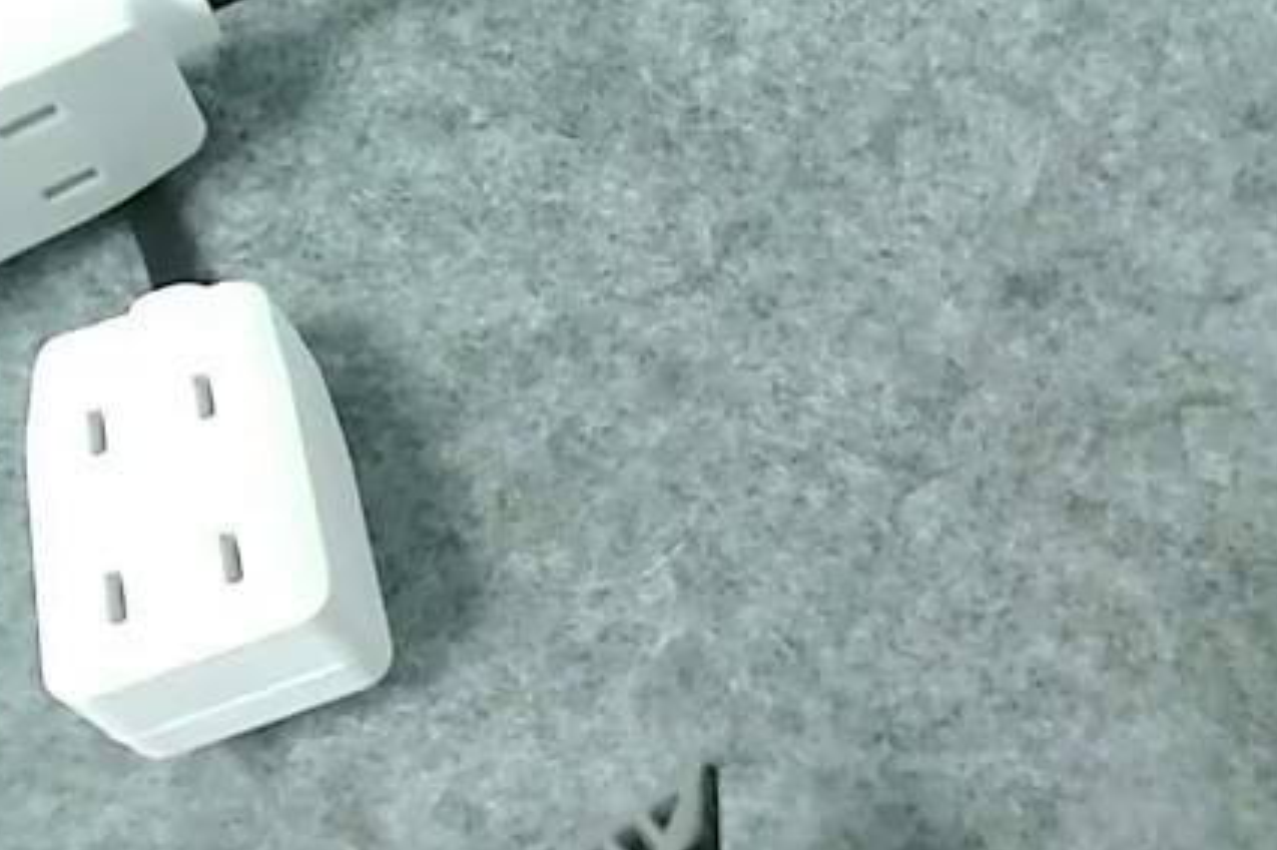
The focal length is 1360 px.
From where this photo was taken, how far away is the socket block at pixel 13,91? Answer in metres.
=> 0.151 m
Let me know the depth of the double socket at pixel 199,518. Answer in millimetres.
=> 142 mm
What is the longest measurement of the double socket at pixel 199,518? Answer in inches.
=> 1.9 in
